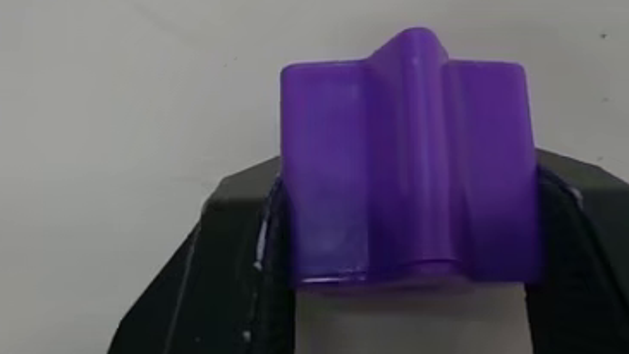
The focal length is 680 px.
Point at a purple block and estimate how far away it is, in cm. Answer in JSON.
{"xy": [409, 155], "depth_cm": 7.5}
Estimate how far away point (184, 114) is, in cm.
10.8
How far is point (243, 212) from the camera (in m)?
0.076
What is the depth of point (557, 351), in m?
0.076
